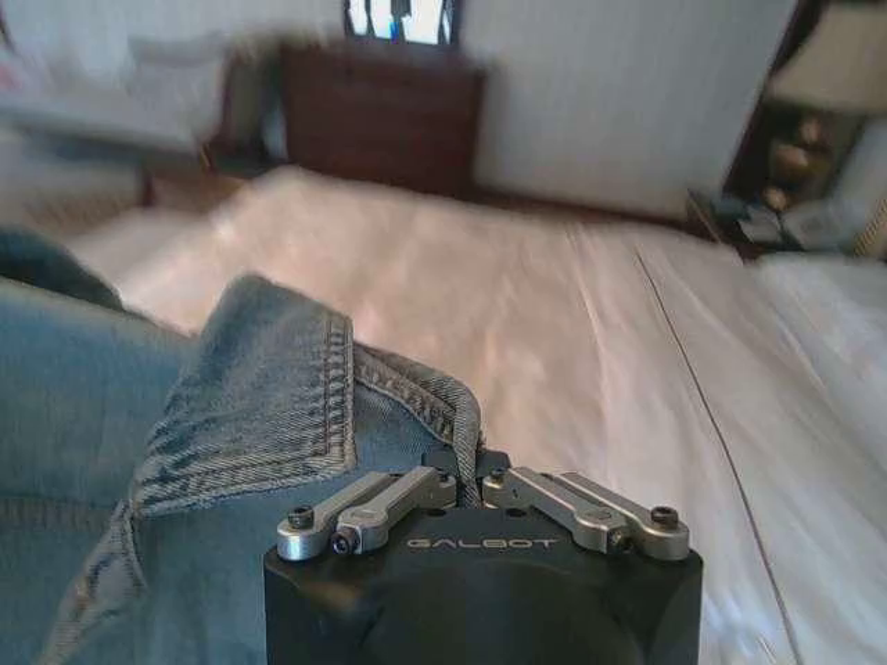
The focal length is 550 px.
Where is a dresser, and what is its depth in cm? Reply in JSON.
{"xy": [380, 111], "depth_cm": 307.5}
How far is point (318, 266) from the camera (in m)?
1.333
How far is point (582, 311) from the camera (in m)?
1.323
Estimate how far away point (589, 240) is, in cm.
168.0
